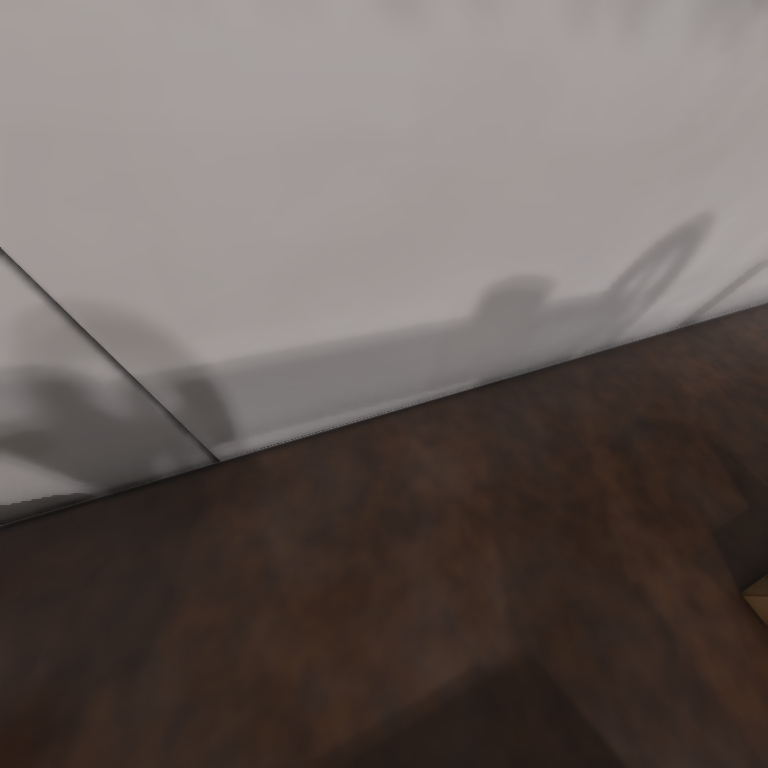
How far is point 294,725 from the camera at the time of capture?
0.438ft

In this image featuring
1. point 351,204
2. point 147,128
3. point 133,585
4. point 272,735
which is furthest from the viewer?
point 133,585

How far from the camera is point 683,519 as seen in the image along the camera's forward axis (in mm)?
203

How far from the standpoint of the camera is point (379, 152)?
85 mm

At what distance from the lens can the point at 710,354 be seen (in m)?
0.296

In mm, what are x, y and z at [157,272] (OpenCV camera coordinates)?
(-67, -33, 90)

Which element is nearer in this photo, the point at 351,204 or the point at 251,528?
the point at 351,204

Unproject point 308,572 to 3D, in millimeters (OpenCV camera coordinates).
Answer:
(-41, 103, 165)

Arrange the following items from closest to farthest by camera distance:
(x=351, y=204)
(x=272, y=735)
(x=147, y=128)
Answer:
(x=147, y=128)
(x=351, y=204)
(x=272, y=735)

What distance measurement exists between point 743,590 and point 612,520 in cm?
7.8

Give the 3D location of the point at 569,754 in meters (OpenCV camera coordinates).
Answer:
(0.084, 0.168, 0.137)

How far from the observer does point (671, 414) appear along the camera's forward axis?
251 millimetres

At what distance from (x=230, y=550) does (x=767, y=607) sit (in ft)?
0.990

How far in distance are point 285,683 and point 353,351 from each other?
159 millimetres

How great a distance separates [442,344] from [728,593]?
226mm

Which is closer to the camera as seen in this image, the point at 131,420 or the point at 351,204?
the point at 351,204

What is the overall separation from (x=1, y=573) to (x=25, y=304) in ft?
0.539

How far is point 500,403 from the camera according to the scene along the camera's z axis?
0.239m

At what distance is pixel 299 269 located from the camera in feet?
0.346

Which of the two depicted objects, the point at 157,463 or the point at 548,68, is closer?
the point at 548,68

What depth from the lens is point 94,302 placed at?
0.295 ft

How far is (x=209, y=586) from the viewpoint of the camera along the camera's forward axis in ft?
0.517

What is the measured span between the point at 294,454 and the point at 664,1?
23.3 cm
